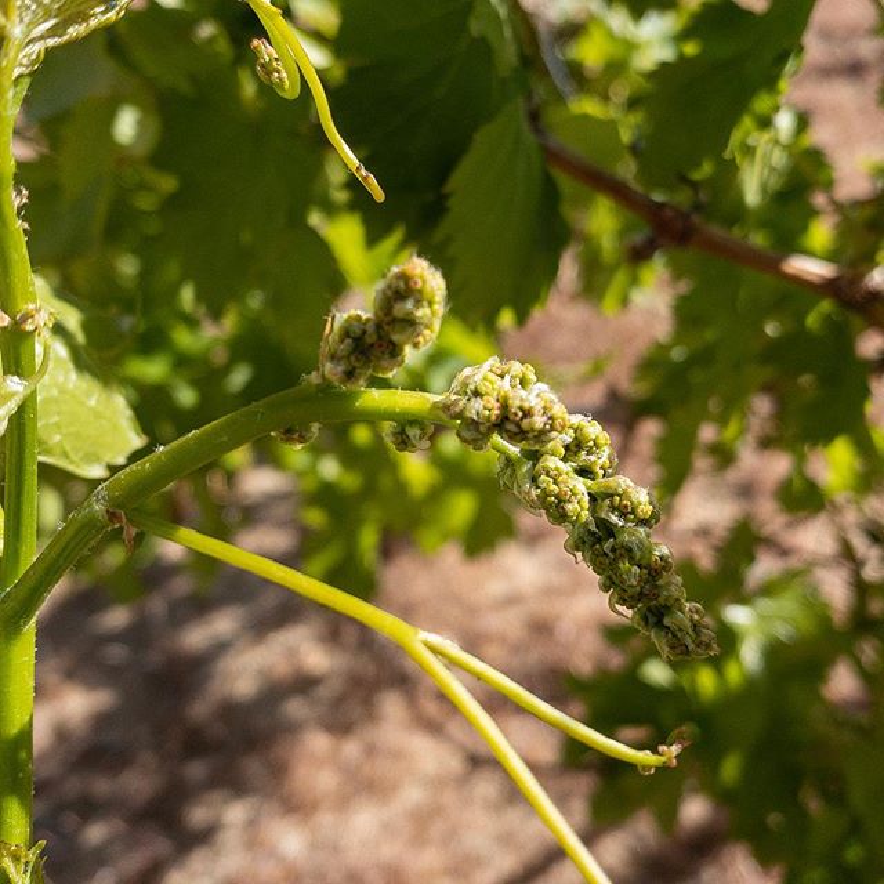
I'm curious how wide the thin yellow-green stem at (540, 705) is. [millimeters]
approx. 2 mm
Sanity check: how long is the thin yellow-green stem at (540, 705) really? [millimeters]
approx. 38 mm
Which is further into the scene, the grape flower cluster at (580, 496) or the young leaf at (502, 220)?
the young leaf
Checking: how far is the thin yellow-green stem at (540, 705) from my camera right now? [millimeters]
approx. 243 mm
